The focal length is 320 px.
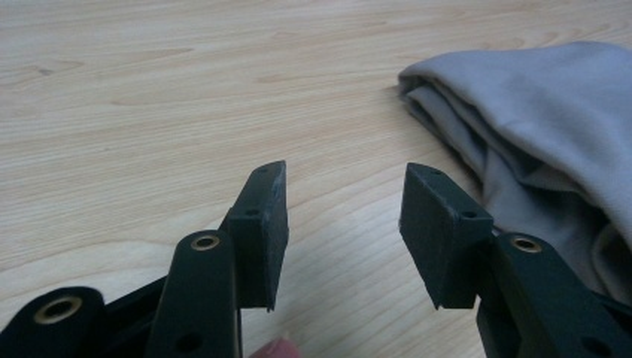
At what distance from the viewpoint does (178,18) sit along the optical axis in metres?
0.268

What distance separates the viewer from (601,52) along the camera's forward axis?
230 millimetres

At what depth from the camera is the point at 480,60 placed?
0.675 ft

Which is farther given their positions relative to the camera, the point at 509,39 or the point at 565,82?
the point at 509,39

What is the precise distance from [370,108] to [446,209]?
146 mm

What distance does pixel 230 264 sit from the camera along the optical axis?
63 millimetres

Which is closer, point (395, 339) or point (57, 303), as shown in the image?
point (57, 303)

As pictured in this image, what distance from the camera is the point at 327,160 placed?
0.592ft

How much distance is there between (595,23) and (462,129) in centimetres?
30.4

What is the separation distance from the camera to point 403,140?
19.6 centimetres

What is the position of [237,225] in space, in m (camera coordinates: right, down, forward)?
(-0.017, 0.011, 0.072)

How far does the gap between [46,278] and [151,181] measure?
0.056 m

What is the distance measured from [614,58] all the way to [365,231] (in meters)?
0.229

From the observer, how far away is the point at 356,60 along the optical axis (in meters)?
0.250

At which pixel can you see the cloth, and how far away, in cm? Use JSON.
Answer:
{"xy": [537, 127], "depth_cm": 16.3}

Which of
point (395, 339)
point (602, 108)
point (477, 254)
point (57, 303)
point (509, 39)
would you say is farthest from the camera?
point (509, 39)

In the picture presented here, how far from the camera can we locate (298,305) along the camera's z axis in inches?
5.07

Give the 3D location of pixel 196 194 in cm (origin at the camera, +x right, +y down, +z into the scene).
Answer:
(-5.8, 0.8, 15.7)
